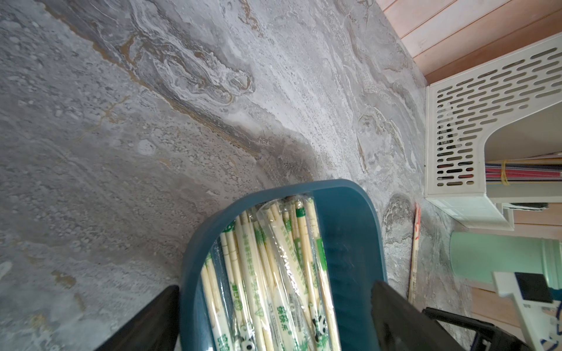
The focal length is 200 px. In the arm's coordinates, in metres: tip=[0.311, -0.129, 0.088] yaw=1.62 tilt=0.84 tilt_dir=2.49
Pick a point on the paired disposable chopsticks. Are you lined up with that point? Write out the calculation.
Paired disposable chopsticks: pixel (267, 274)
Going straight down, the gripper lands at: (231, 265)
Offset right in the image ≈ 0.025 m
Offset up in the image ≈ -0.008 m
Image right, in the arm's axes = (cos(yaw), sin(yaw)) = (cos(1.62), sin(1.62)) = (-0.049, 0.999)
Image up, in the arm's axes = (-sin(yaw), cos(yaw)) = (-0.999, -0.049)
Move = offset right × image right + offset up × image up = 0.025 × (-0.049, 0.999) + (-0.008) × (-0.999, -0.049) = (0.007, 0.025) m
Target = tip + move = (0.311, -0.129) + (0.007, 0.025) = (0.318, -0.104) m
Distance to move = √(0.007² + 0.025²) = 0.026 m
Lined up (within 0.02 m)? 0.026 ≥ 0.02, so no
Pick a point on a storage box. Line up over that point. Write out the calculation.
Storage box: pixel (350, 231)
Going straight down, the gripper lands at: (231, 265)
Offset right in the image ≈ 0.113 m
Offset up in the image ≈ 0.015 m
Image right, in the arm's axes = (cos(yaw), sin(yaw)) = (cos(1.62), sin(1.62)) = (-0.049, 0.999)
Image up, in the arm's axes = (-sin(yaw), cos(yaw)) = (-0.999, -0.049)
Move = offset right × image right + offset up × image up = 0.113 × (-0.049, 0.999) + 0.015 × (-0.999, -0.049) = (-0.021, 0.112) m
Target = tip + move = (0.311, -0.129) + (-0.021, 0.112) = (0.290, -0.017) m
Distance to move = √((-0.021)² + 0.112²) = 0.114 m
Lined up before moving (within 0.02 m)? 0.114 ≥ 0.02, so no
